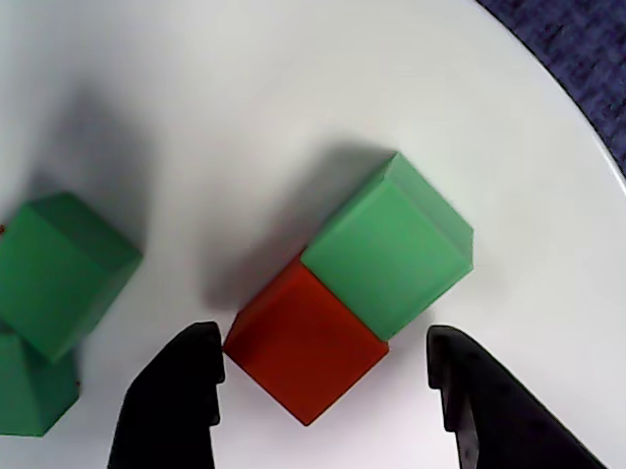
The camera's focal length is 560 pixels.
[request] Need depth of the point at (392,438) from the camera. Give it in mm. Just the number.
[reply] 110
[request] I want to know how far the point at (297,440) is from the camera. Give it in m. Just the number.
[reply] 0.110
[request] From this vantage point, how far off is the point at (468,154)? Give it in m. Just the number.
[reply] 0.096
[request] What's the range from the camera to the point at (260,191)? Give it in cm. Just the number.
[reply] 10.1
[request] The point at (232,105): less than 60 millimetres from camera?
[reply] Nope
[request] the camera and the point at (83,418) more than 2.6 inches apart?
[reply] Yep
